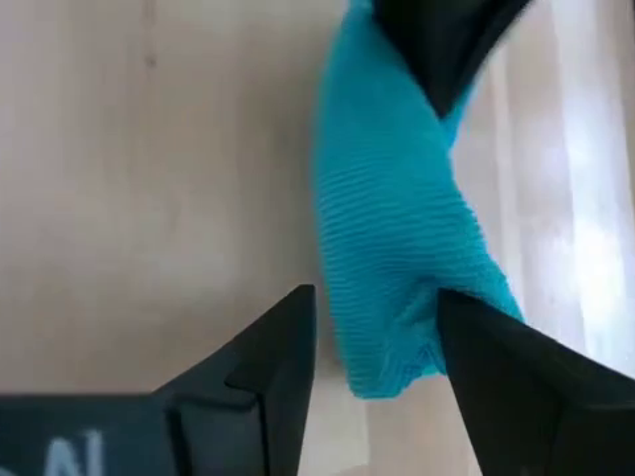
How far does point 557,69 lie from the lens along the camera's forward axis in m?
0.256

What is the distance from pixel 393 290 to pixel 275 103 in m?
0.085

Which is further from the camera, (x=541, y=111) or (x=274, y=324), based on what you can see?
(x=541, y=111)

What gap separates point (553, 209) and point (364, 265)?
181mm

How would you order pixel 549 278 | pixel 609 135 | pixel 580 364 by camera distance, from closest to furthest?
pixel 580 364
pixel 549 278
pixel 609 135

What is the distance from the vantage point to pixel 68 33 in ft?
0.397

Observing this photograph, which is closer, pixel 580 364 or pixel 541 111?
pixel 580 364

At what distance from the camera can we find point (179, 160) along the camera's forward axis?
13.3 cm

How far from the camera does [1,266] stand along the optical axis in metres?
0.108

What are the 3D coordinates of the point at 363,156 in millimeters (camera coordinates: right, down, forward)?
(11, -20, 103)

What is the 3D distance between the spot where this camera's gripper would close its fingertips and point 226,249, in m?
0.053

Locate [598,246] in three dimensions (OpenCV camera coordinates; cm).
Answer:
(17.4, 0.5, 25.8)

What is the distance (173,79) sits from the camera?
135 mm

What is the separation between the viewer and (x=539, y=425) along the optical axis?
2.47 inches

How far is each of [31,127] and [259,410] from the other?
10.0cm

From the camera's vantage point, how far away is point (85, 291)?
0.381 feet

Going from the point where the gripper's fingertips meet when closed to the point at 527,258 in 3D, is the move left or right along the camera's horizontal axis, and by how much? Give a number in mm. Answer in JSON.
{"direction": "right", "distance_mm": 96}

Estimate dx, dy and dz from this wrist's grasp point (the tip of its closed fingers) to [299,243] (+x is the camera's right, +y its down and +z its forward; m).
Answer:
(-0.020, -0.017, 0.043)

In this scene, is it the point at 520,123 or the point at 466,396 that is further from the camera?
the point at 520,123

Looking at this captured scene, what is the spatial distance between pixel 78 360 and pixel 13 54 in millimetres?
82

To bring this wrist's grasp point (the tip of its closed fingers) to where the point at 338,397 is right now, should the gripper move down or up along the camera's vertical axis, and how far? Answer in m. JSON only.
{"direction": "down", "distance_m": 0.038}

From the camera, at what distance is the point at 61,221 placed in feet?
0.378

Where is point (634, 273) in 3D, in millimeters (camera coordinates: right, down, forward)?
(212, 24, 278)

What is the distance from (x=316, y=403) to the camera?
14.7 centimetres

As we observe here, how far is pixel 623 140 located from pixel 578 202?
8.3 centimetres

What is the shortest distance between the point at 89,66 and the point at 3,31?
2.0cm

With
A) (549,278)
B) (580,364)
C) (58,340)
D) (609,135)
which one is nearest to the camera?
(580,364)
